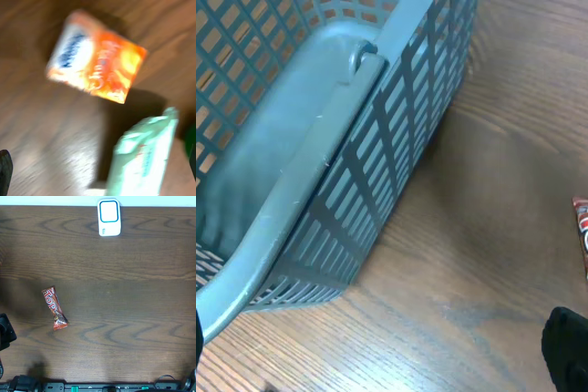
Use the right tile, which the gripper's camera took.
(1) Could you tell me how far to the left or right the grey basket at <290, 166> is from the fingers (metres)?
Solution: Left 0.031 metres
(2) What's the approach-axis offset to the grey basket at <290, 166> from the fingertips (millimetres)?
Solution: 66 millimetres
